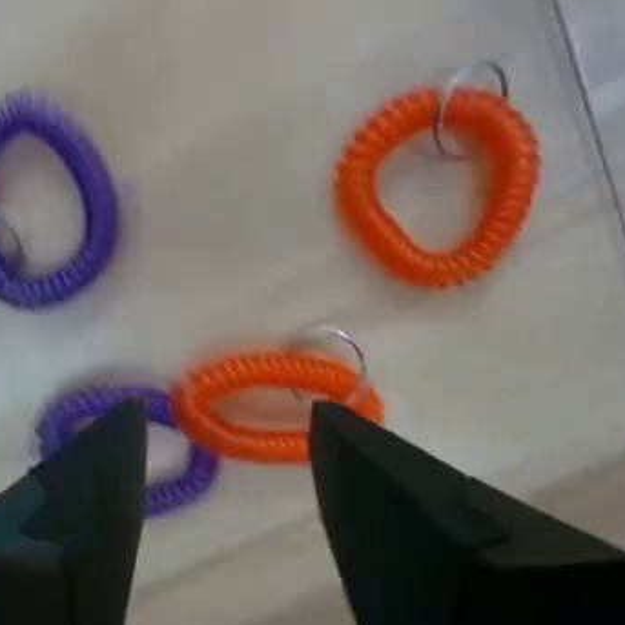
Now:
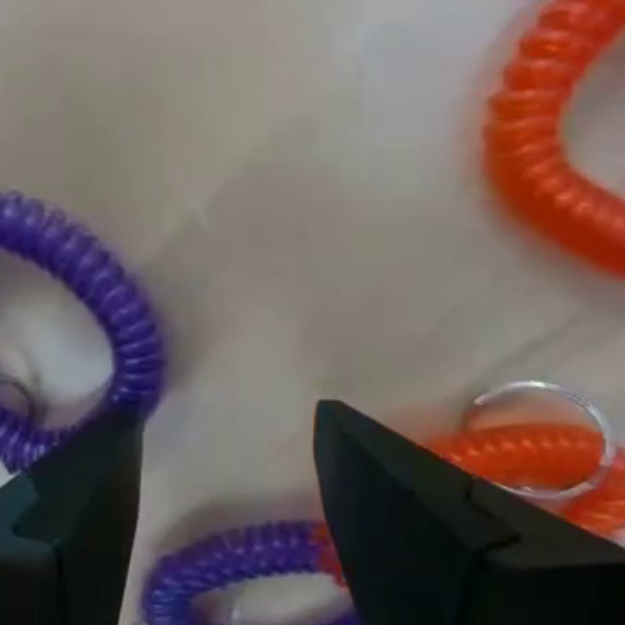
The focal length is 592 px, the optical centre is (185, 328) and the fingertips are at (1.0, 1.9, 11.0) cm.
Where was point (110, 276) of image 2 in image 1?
[100, 180]
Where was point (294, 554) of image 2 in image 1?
[161, 407]
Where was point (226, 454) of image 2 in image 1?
[132, 331]
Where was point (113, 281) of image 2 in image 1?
[102, 185]
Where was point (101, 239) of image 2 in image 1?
[102, 153]
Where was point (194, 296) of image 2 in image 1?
[143, 214]
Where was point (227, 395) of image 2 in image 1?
[144, 289]
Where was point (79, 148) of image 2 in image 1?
[107, 92]
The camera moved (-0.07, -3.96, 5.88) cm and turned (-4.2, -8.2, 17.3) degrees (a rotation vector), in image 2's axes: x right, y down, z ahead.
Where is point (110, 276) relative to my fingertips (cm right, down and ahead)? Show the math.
Match in image 1: (100, 180)
Lens distortion: small
Corrected for the turn = (100, 180) rotated by (4.2, 8.2, -17.3) degrees = (137, 156)
Parallax in y = 156 - 276 = -120 px
Pixels from centre = 156 - 328 = -172 px
Depth = (focal length * move down - pixels from centre * move ahead) / parallax = (592 * (-3.96) - (-172) * 5.88) / (-120) = (-2344.32 - (-1011.36)) / (-120) = -1332.96 / (-120) = 11.1 cm
Right of the camera = (x - centre x) * depth / focal length = (110 - 185) * 11.1 / 592 = -1.4 cm
Down from the camera = (y - centre y) * depth / focal length = (276 - 328) * 11.1 / 592 = -1.0 cm
Offset = (right, down, depth) - fingertips = (-1.4, -1.0, 11.1) - (1.0, 1.9, 11.0) = (-2.4, -2.9, 0.1) cm
Between the fingers? no
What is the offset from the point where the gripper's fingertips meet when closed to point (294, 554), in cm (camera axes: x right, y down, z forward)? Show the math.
Match in image 1: (161, 407)
Lens distortion: small
Corrected for the turn = (161, 407) rotated by (4.2, 8.2, -17.3) degrees = (263, 355)
Parallax in y = 355 - 554 = -199 px
Pixels from centre = 355 - 328 = 27 px
Depth = (focal length * move down - pixels from centre * move ahead) / parallax = (592 * (-3.96) - 27 * 5.88) / (-199) = (-2344.32 - 158.76) / (-199) = -2503.08 / (-199) = 12.6 cm
Right of the camera = (x - centre x) * depth / focal length = (294 - 185) * 12.6 / 592 = 2.3 cm
Down from the camera = (y - centre y) * depth / focal length = (554 - 328) * 12.6 / 592 = 4.8 cm
Offset = (right, down, depth) - fingertips = (2.3, 4.8, 12.6) - (1.0, 1.9, 11.0) = (1.3, 2.9, 1.6) cm
Between the fingers? no
